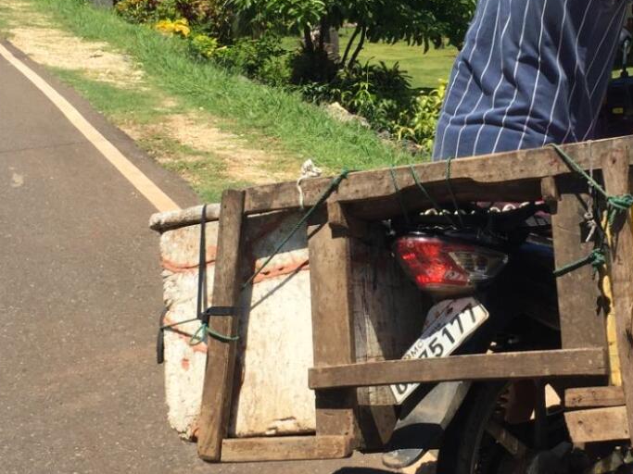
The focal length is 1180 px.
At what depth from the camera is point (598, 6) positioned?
3.29 meters

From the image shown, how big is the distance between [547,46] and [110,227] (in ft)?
16.4

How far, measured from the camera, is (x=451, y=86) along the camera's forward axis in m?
3.58

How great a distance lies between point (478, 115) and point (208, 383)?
44.6 inches

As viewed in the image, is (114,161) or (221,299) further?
(114,161)

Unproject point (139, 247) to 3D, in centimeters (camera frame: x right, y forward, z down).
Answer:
(-108, 747, 6)

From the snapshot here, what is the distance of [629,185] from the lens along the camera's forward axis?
2.97 meters

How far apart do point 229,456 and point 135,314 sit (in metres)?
2.86

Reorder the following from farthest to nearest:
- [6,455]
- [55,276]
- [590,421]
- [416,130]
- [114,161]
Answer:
[416,130] > [114,161] > [55,276] > [6,455] > [590,421]

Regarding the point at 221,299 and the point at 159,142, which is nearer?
the point at 221,299

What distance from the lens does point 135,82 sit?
1402 centimetres

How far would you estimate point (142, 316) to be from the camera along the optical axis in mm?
6334

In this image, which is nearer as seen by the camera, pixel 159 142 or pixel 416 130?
pixel 159 142

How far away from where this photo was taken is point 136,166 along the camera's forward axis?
9.56m

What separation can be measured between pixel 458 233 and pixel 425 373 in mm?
447

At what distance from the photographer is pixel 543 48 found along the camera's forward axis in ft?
11.0

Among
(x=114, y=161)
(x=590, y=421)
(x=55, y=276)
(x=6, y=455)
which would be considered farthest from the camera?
(x=114, y=161)

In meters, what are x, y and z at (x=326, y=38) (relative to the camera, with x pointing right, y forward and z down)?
(0.14, 15.34, -2.58)

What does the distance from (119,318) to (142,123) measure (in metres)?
5.29

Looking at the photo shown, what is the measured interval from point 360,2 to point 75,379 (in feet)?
28.4

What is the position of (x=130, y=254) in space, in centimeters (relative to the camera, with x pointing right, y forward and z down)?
(-112, 737, 10)

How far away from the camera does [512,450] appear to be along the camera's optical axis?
145 inches

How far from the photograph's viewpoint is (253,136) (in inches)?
428
